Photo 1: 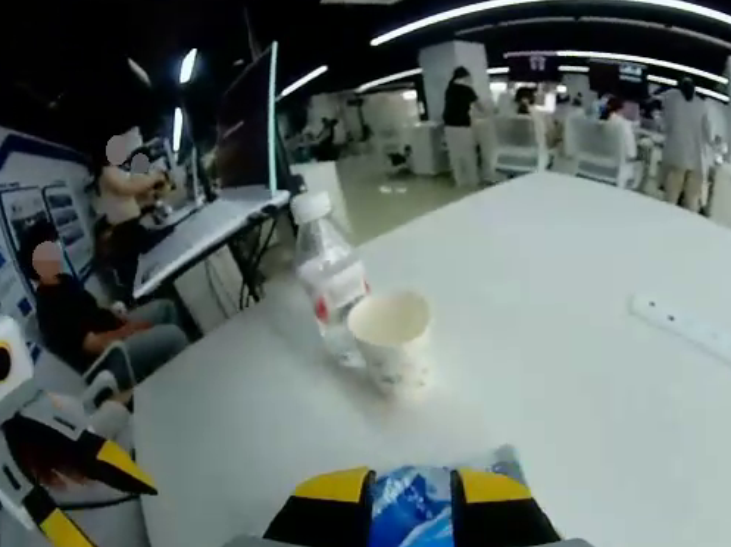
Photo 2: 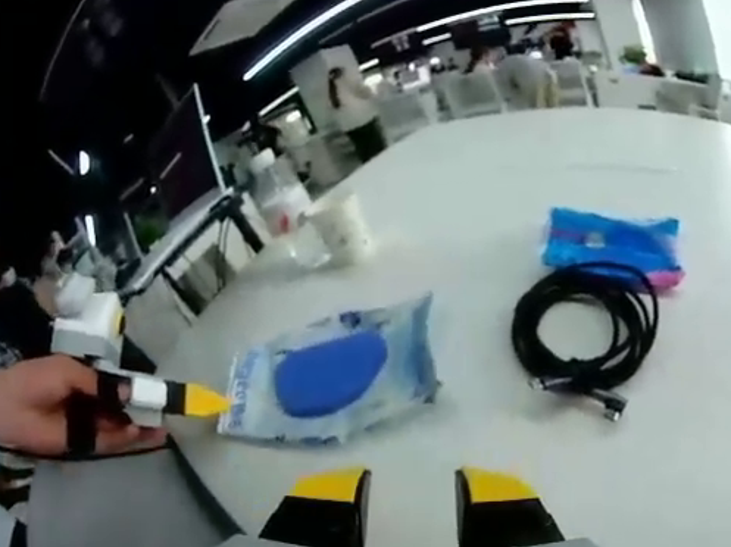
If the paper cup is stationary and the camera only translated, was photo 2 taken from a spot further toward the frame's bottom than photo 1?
Yes.
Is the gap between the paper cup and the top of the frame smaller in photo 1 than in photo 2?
No.
